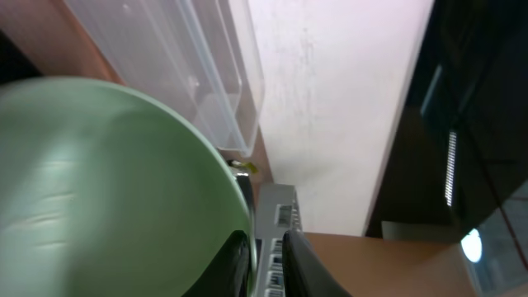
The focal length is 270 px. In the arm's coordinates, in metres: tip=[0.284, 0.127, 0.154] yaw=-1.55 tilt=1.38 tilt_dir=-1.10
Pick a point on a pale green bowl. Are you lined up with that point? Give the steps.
Pale green bowl: pixel (124, 207)
Where the gripper would land if it went straight down: (17, 221)
Gap right in the picture ≈ 0.028 m
Gap up in the picture ≈ 0.002 m
Picture right, in the arm's axes = (cos(yaw), sin(yaw)) = (cos(-1.55), sin(-1.55)) = (0.021, -1.000)
Picture up, in the arm's axes = (-sin(yaw), cos(yaw)) = (1.000, 0.021)
Move = gap right × picture right + gap up × picture up = 0.028 × (0.021, -1.000) + 0.002 × (1.000, 0.021) = (0.003, -0.028) m
Goal = tip + move = (0.284, 0.127) + (0.003, -0.028) = (0.287, 0.099) m
Distance to move = √(0.003² + (-0.028)²) = 0.028 m
Lined up (within 0.02 m)? 0.028 ≥ 0.02, so no
